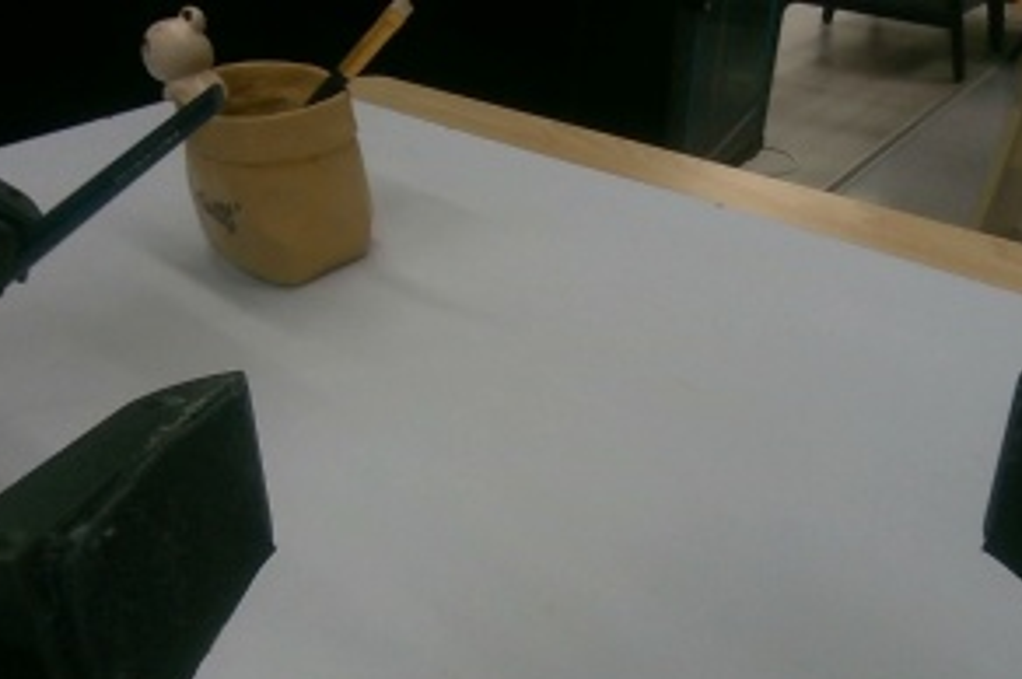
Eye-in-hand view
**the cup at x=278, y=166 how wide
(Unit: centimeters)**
7.5 cm

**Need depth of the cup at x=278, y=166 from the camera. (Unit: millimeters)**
310 mm

